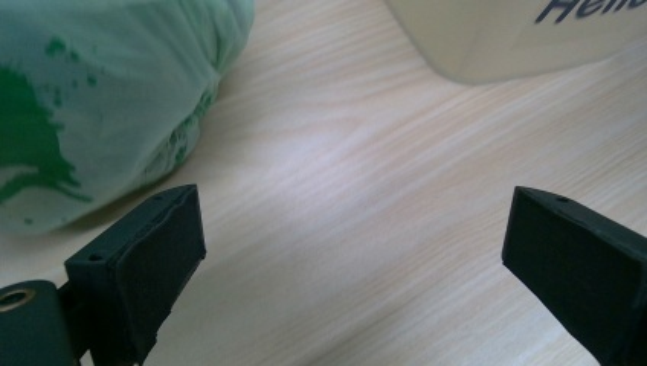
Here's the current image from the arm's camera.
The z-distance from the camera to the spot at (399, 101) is 7.6 in.
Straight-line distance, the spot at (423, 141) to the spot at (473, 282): 3.0 in.
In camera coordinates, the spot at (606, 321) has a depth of 2.5 in.
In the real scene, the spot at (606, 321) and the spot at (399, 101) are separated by 5.9 in, point to point.
